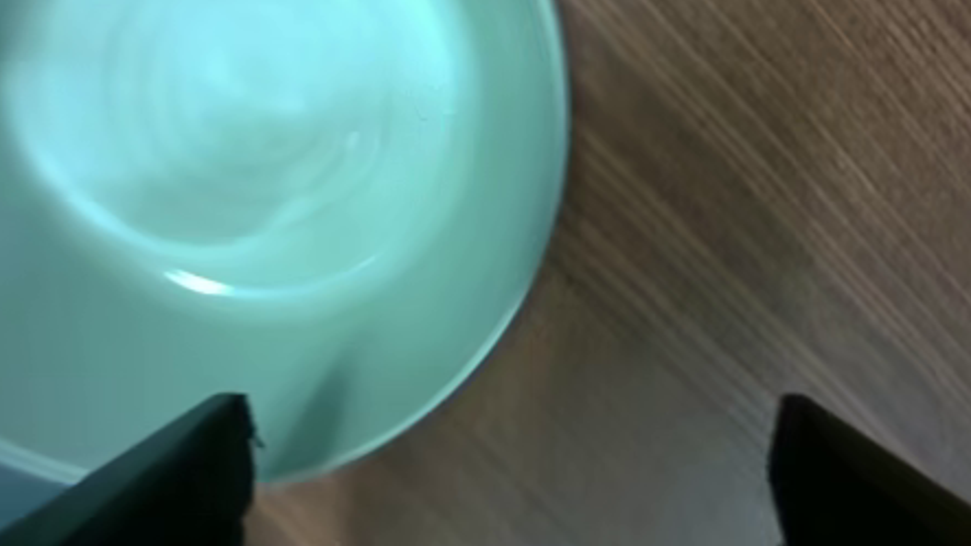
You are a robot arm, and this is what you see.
the mint green bowl at x=189, y=110 depth along approach from the fingertips: 70 mm
Up/down to aim the jaws at the mint green bowl at x=189, y=110 (camera frame): up
the mint green bowl at x=189, y=110 left or right of hand: left
